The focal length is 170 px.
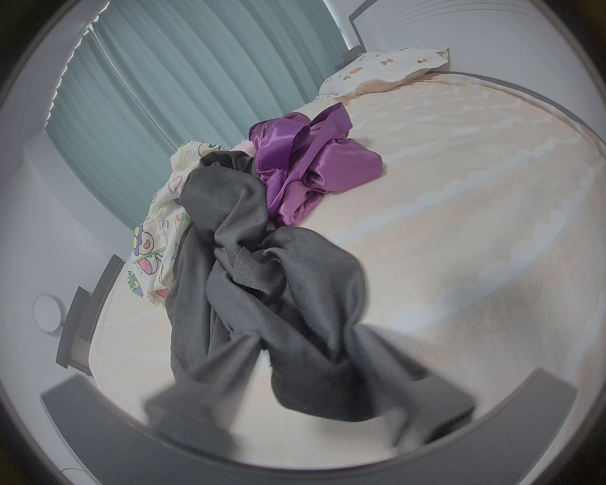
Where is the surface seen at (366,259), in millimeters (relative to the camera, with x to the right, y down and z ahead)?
(44, 12, 110)

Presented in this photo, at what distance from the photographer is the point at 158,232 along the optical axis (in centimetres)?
16.0

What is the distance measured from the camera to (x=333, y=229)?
140 millimetres

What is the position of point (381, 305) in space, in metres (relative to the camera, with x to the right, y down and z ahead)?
(0.046, 0.037, 0.087)

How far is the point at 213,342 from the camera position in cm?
11.1

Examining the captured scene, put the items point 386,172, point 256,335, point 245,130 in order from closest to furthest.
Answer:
point 256,335 → point 386,172 → point 245,130

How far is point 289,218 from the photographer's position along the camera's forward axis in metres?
0.150

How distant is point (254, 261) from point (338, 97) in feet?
1.943

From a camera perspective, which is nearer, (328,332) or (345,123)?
(328,332)

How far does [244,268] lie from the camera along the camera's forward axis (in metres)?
0.112

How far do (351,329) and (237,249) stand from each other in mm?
97

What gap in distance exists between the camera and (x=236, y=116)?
3.750 ft

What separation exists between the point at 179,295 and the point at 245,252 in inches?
3.90

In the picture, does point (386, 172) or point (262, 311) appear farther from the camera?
point (386, 172)

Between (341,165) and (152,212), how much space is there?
0.226 metres

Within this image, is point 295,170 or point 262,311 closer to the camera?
point 262,311

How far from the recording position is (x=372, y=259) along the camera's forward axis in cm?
10.8

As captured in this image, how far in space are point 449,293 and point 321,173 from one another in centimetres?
14.0

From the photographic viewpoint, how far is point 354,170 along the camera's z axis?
155 mm

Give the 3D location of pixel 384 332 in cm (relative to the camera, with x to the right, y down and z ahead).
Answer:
(4.4, 4.9, 7.8)

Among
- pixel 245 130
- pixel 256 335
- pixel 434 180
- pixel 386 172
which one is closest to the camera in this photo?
pixel 256 335

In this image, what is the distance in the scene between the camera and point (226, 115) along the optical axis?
1.119 m

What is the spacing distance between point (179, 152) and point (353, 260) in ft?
0.759
